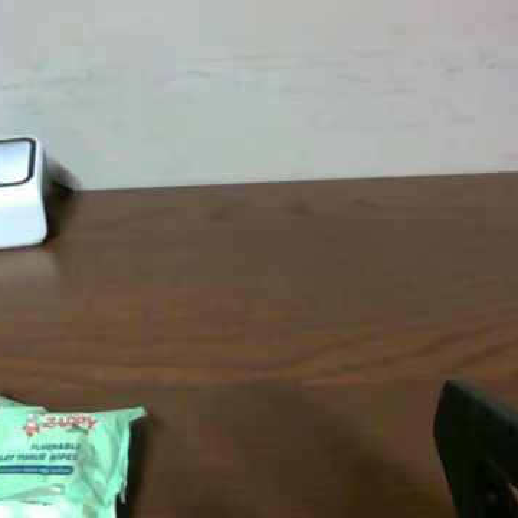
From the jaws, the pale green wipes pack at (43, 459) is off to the left as seen in the photo.
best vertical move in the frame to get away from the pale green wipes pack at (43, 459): up
